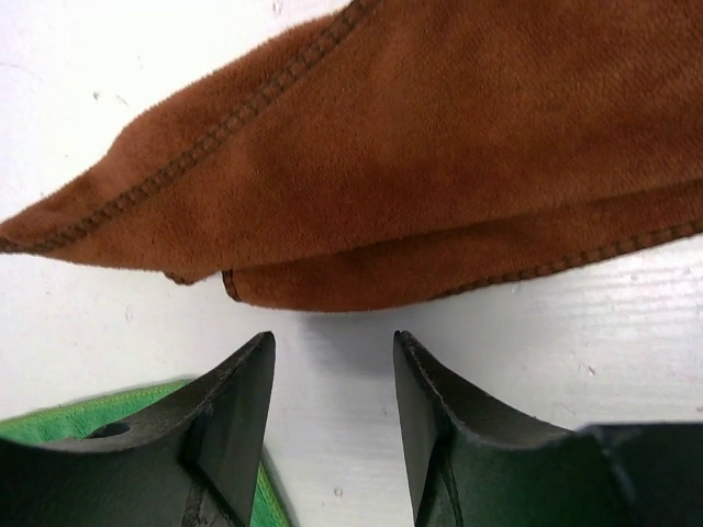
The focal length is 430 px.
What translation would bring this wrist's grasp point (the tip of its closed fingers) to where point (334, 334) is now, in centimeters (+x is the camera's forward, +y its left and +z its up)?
(1.4, 0.1, -0.1)

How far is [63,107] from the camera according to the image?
0.175 metres

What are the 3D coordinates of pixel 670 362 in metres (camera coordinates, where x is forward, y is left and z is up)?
(0.129, -0.095, -0.029)

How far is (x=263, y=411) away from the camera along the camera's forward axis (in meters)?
0.125

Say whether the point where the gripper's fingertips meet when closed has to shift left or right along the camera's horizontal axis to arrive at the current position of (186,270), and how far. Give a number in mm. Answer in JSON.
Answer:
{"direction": "left", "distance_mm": 52}

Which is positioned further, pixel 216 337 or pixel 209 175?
pixel 216 337

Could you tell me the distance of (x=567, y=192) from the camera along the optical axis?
0.118m

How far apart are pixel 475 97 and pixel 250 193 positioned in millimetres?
71

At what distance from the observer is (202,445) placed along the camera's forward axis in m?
0.075

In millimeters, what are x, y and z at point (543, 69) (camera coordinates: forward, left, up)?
(109, -48, 51)

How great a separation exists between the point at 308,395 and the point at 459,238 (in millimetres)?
89

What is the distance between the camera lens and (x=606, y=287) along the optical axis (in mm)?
129

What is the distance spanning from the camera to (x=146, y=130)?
14.0 cm

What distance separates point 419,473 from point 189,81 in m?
0.149

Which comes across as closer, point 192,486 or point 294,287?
point 192,486

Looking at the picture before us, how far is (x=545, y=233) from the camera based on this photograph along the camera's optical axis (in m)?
0.126

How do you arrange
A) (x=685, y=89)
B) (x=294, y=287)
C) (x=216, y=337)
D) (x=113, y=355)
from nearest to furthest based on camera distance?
(x=685, y=89), (x=294, y=287), (x=216, y=337), (x=113, y=355)

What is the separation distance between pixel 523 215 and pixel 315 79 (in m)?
0.072

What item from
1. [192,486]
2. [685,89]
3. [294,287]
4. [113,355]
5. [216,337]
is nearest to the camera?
[192,486]

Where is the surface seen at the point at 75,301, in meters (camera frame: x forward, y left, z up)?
(0.199, 0.133, -0.016)

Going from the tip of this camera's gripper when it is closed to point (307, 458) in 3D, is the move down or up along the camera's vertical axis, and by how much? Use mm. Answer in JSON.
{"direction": "down", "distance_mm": 56}

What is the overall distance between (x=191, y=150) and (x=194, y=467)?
9.9 centimetres

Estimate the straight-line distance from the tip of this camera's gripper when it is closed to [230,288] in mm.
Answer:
45

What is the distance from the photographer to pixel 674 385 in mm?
130

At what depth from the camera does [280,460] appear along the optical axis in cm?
18.5

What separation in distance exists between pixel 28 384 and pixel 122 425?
20.3 centimetres
